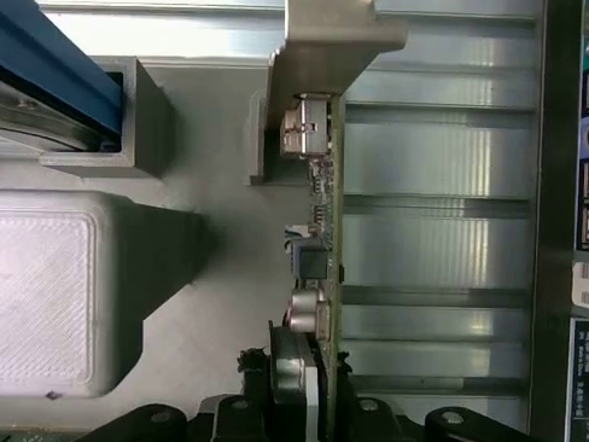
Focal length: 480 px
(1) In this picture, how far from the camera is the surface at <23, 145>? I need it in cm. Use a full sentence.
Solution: The surface at <23, 145> is at a depth of 15 cm.
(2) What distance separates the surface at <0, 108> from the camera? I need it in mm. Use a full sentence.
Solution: In this image, the depth of the surface at <0, 108> is roughly 106 mm.
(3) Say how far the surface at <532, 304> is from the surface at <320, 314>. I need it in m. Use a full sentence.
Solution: The surface at <532, 304> and the surface at <320, 314> are 0.12 m apart.
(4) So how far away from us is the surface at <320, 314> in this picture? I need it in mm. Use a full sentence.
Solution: The range from the camera to the surface at <320, 314> is 131 mm.
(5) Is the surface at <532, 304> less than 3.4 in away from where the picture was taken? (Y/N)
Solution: N
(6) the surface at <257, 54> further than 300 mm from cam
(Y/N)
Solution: N
